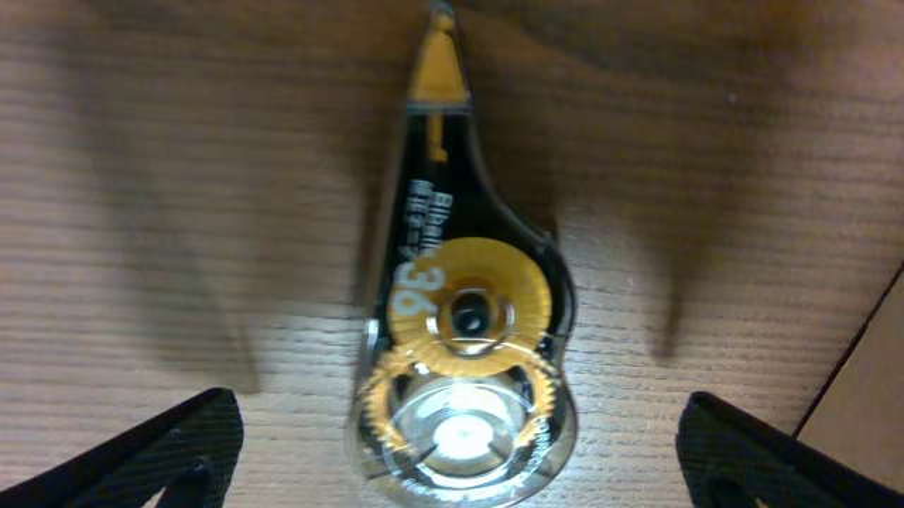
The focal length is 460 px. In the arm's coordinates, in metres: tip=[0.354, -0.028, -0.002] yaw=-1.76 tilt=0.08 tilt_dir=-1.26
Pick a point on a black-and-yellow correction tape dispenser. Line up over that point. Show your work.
Black-and-yellow correction tape dispenser: pixel (459, 325)
Spot straight below the gripper: (451, 416)
Offset right in the image ≈ 0.000 m
Offset up in the image ≈ 0.025 m
Image right, in the arm's axes = (cos(yaw), sin(yaw)) = (cos(-1.76), sin(-1.76)) = (-0.188, -0.982)
Image up, in the arm's axes = (-sin(yaw), cos(yaw)) = (0.982, -0.188)
Move = offset right × image right + offset up × image up = 0.000 × (-0.188, -0.982) + 0.025 × (0.982, -0.188) = (0.025, -0.005) m
Target = tip + move = (0.354, -0.028) + (0.025, -0.005) = (0.379, -0.033) m
Length of the move = √(0.025² + (-0.005)²) = 0.025 m
Lined up already (within 0.02 m)? 0.025 ≥ 0.02, so no
